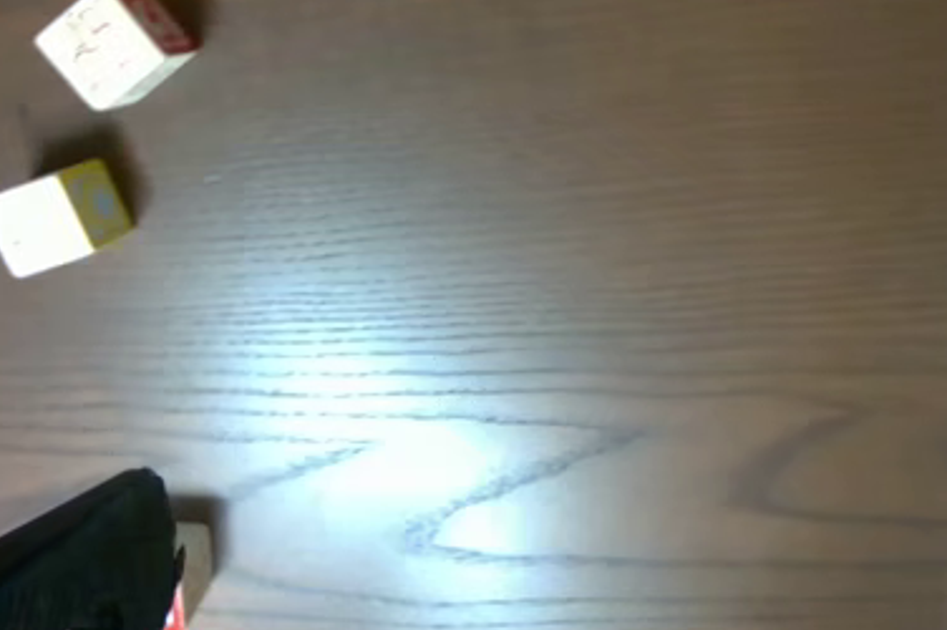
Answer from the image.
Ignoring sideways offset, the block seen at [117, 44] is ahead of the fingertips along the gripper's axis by 189 mm.
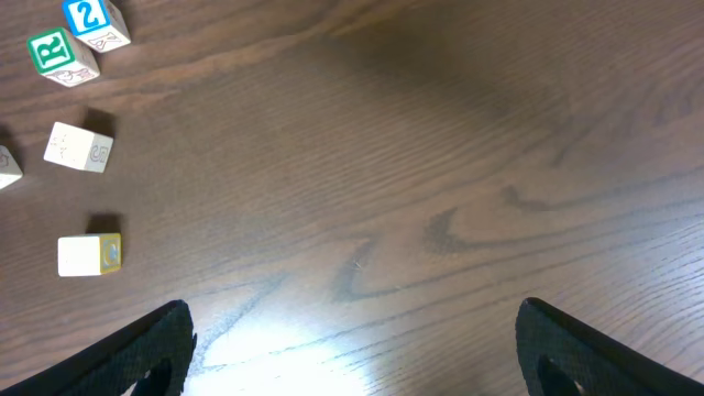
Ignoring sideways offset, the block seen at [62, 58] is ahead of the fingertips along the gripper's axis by 218 mm.
